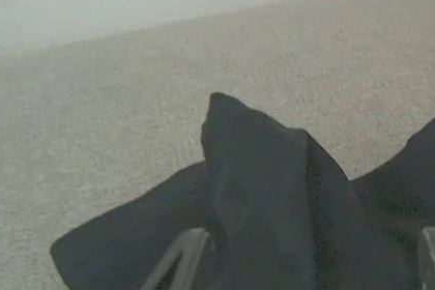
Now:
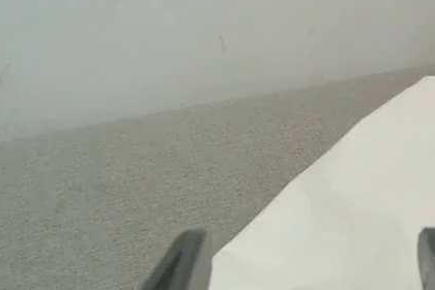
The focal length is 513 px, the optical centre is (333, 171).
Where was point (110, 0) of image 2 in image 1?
out of view
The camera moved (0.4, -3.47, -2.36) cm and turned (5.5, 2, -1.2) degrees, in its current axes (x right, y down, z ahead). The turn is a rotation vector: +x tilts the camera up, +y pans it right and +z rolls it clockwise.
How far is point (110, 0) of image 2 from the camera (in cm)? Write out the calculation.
Match in image 1: out of view, so can't triangulate
Depth ≈ 51.2 cm
